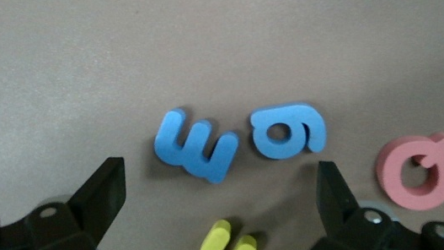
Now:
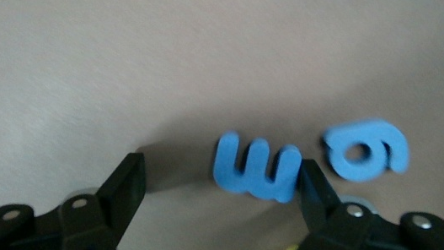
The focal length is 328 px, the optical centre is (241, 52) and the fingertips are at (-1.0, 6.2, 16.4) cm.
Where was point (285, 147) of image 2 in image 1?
[224, 133]
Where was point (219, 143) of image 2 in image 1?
[165, 117]
